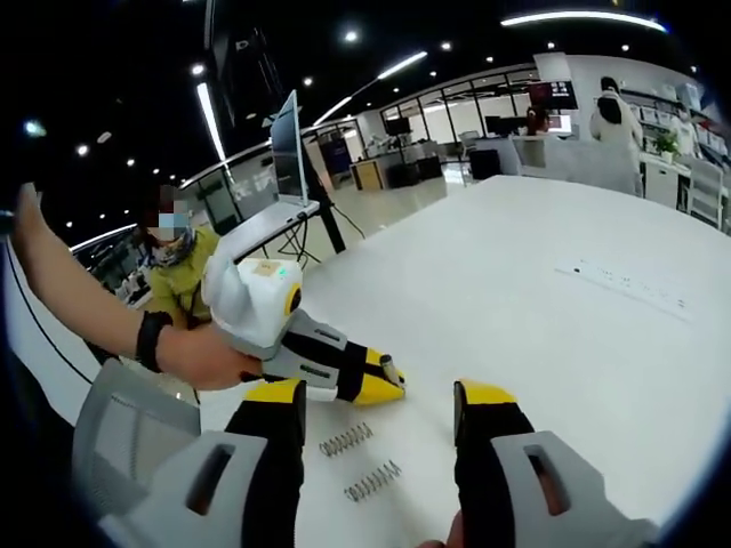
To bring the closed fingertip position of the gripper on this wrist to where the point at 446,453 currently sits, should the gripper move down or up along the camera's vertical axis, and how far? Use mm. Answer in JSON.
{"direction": "down", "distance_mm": 89}

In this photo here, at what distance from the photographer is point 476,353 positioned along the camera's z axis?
0.806 ft

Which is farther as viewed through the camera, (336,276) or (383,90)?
(383,90)

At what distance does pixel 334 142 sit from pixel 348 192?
142.9 centimetres

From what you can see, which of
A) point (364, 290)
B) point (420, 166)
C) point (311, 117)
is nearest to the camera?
point (364, 290)

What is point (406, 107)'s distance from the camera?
4.745m

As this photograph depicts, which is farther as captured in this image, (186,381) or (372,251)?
(372,251)

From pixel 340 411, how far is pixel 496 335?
19.8cm

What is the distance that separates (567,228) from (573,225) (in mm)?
30

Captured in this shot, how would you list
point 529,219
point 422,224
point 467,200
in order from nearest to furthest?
point 529,219 → point 422,224 → point 467,200

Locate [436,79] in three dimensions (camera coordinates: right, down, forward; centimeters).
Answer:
(141.9, -464.9, 407.1)

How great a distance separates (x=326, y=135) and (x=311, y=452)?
6.220 m

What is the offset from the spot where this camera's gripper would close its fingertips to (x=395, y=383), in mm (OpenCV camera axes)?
(15, 38, 92)

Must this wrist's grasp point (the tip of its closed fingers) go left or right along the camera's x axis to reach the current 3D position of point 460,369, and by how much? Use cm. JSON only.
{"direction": "right", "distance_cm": 8.7}

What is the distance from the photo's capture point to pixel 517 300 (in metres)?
0.288

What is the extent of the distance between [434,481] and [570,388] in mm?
156

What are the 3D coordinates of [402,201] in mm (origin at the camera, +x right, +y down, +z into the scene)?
(418, -1211, 3627)

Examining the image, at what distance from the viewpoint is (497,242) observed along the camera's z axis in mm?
432

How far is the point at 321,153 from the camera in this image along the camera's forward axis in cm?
521.8

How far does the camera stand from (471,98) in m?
4.114

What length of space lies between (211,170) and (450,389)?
6283 mm

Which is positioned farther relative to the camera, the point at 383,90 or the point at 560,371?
the point at 383,90

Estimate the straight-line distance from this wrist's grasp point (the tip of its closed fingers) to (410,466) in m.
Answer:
0.110

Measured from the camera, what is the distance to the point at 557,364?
0.624 ft

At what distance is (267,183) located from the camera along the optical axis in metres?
4.875

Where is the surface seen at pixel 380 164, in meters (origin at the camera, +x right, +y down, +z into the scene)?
(0.102, -2.267, 4.434)

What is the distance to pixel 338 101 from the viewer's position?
4.507 meters
